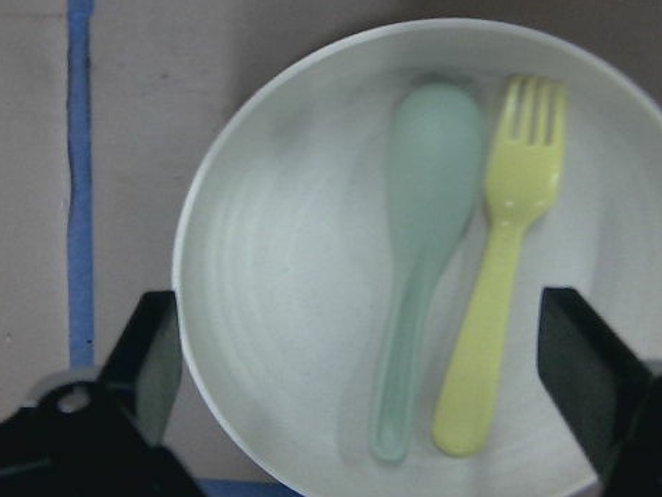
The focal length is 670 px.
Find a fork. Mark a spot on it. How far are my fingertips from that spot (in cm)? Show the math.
Where the fingertips would meet: at (358, 315), depth ~ 15.9 cm
Fork: at (528, 143), depth ~ 24.0 cm
Ahead = object depth - fingertip depth = 24.0 - 15.9 = 8.1 cm
Right of the fingertips ~ 6.7 cm
Down from the fingertips ~ -4.3 cm
Total distance = sqrt(ahead**2 + right**2 + down**2) = sqrt(8.1**2 + 6.7**2 + (-4.3)**2) = 11.4 cm
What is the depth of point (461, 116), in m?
0.250
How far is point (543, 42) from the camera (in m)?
0.232
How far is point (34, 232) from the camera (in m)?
0.265
